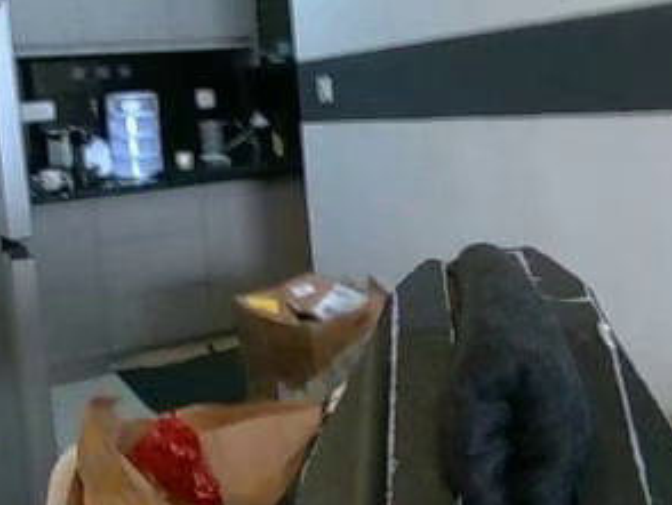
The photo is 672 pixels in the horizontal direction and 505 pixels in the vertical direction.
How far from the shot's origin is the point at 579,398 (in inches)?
2.84

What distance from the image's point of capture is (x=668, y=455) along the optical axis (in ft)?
0.237

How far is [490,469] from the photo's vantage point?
7.0 cm

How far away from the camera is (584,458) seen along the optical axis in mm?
70

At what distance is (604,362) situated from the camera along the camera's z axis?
0.263 feet

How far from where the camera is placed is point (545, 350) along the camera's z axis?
74 mm
